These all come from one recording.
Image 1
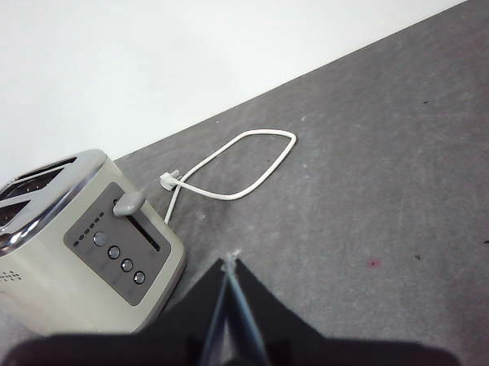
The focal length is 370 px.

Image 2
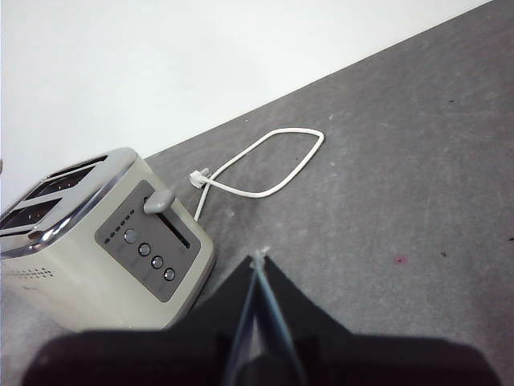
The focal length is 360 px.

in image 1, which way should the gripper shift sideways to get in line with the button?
left

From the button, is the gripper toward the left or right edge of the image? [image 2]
right

